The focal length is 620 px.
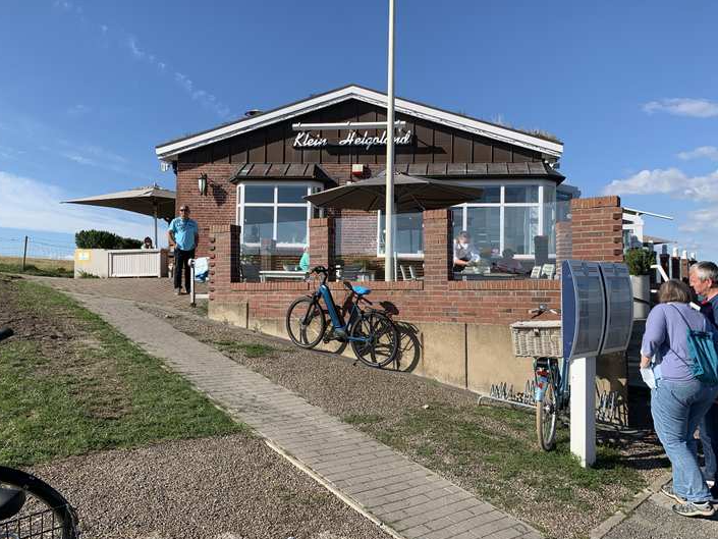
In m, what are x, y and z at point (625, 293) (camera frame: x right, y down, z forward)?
(2.64, 0.24, 6.08)

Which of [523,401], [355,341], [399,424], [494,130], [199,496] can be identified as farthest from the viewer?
[494,130]

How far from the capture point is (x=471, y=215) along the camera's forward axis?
10030mm

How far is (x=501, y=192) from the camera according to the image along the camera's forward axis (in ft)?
52.6

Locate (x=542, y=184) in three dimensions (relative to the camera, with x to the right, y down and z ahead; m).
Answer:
(4.77, -2.20, 15.95)

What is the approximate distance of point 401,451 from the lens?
5.16 metres

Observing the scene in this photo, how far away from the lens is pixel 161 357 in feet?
24.6

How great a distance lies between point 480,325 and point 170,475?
4957 millimetres

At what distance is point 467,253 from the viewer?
906cm

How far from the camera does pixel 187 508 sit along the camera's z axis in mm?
3798

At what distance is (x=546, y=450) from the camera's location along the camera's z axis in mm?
5452

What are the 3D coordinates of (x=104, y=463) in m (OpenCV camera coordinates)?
(-1.81, 1.37, 4.39)

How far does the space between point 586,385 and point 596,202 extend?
281cm

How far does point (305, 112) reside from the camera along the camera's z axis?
17.5 meters

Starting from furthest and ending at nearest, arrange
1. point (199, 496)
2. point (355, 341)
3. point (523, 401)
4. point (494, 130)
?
point (494, 130) → point (355, 341) → point (523, 401) → point (199, 496)

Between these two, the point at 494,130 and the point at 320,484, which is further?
the point at 494,130

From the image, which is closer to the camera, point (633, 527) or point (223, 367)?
point (633, 527)

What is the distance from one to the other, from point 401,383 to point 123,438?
3.75m

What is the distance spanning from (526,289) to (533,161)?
963cm

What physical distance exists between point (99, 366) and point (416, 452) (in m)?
3.71

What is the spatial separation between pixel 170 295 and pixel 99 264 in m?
6.57

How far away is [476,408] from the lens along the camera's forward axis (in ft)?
22.6

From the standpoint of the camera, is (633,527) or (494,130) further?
(494,130)
